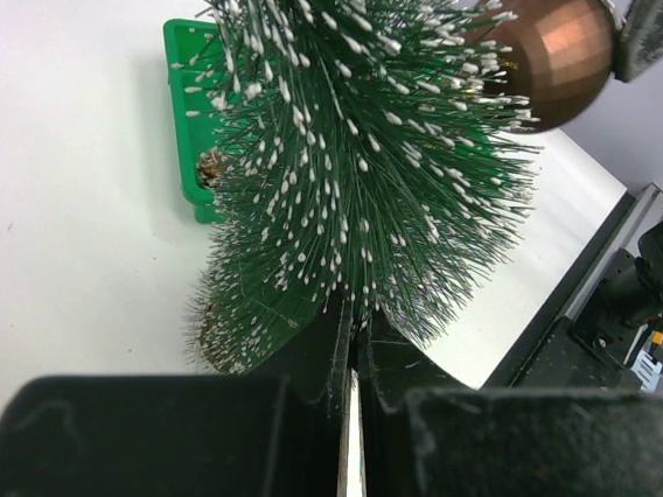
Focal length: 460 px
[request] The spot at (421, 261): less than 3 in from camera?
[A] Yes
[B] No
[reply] [B]
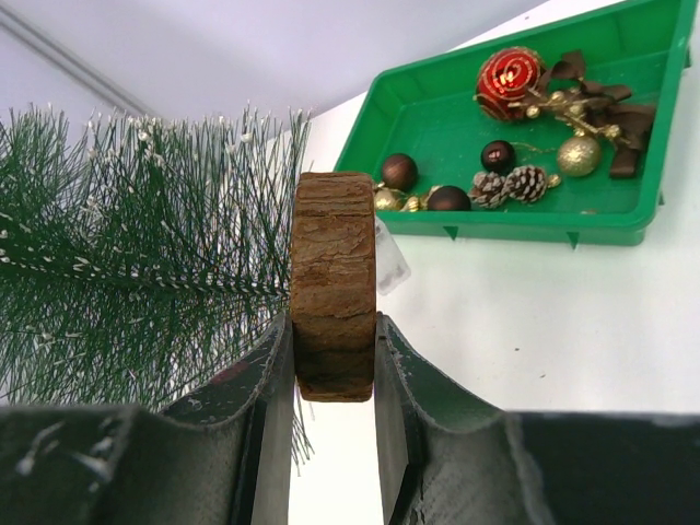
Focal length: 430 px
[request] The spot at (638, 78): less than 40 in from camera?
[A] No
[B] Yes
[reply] [B]
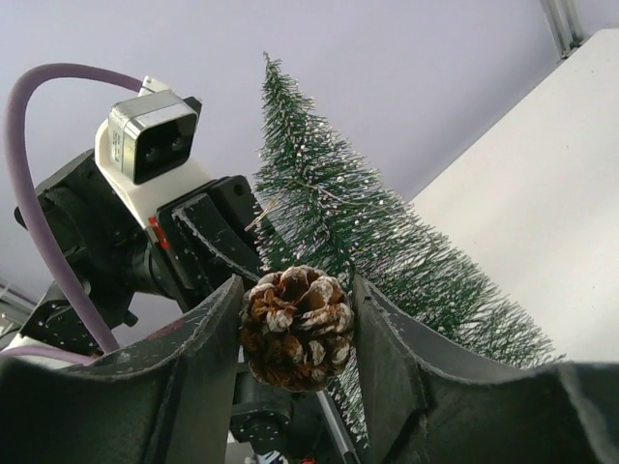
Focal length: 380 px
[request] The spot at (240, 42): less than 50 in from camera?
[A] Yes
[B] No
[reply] [A]
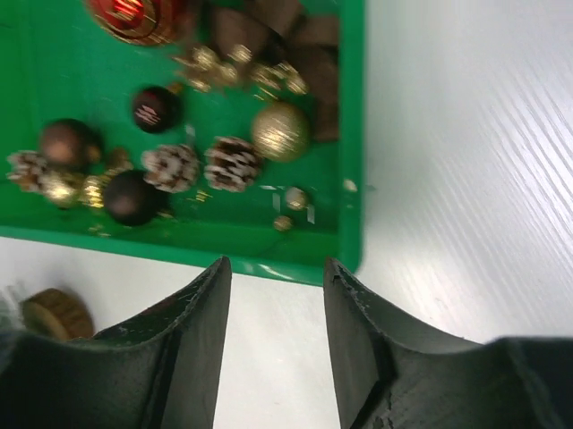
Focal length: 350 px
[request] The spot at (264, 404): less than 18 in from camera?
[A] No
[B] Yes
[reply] [B]
